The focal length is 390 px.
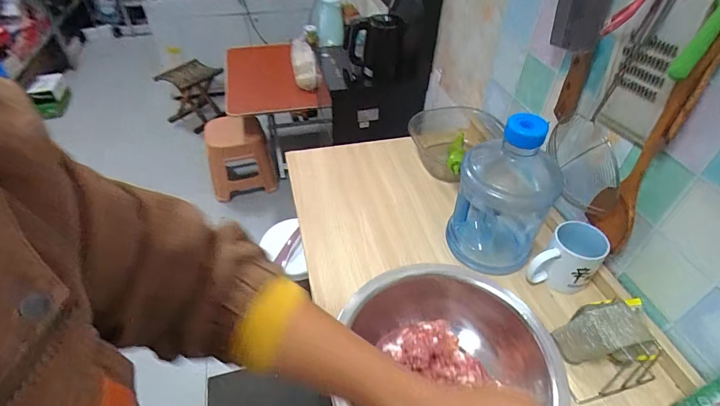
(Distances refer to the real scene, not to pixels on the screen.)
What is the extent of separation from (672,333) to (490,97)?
0.588 metres

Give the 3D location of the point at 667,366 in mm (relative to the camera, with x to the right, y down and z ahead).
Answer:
(437, 231, 551)

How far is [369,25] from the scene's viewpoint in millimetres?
1240

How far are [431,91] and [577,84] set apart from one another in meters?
0.659

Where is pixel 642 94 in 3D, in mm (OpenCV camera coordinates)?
(403, -155, 554)

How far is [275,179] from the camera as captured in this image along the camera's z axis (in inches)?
70.81

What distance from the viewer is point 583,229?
63.5 cm

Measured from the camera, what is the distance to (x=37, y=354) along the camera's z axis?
0.142 m

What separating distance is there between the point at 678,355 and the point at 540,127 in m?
0.387

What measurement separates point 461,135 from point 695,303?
57.6 cm

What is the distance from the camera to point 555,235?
63.3 centimetres

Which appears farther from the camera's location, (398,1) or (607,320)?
(398,1)

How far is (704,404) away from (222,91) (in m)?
2.362

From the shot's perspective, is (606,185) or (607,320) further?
(606,185)

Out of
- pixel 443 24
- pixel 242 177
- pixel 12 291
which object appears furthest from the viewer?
pixel 242 177

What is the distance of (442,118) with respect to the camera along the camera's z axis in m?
0.964

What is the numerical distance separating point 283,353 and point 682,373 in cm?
58.2

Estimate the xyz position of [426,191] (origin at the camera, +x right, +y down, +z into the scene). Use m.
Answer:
(0.142, -0.025, 0.827)

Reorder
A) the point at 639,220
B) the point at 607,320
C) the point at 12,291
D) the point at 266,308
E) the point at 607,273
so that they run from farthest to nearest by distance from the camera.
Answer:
the point at 607,273
the point at 639,220
the point at 607,320
the point at 266,308
the point at 12,291

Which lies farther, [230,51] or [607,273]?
[230,51]

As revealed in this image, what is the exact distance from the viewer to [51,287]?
15.2cm

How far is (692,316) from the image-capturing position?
0.539 meters

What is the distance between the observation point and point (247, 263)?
0.965 ft
